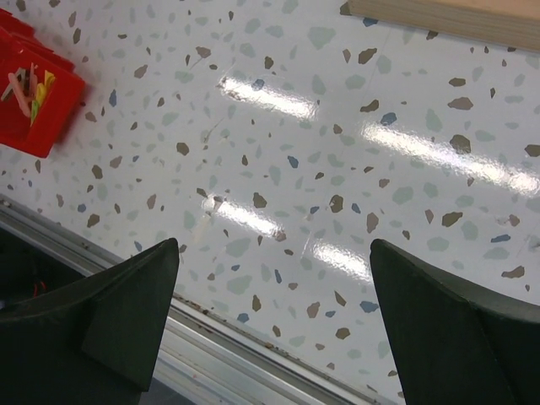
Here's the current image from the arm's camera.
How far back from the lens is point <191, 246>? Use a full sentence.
The z-distance from the camera to point <191, 246> is 40.6 cm.
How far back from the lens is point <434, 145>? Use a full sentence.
The z-distance from the camera to point <434, 145> is 31.8 cm.
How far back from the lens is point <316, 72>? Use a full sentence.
The z-distance from the camera to point <316, 72> is 34.7 cm.
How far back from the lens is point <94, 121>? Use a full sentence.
The z-distance from the camera to point <94, 121> is 43.8 cm.
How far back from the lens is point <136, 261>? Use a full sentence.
The z-distance from the camera to point <136, 261> is 11.3 cm.
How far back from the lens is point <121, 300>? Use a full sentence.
The z-distance from the camera to point <121, 300> is 9.4 cm.
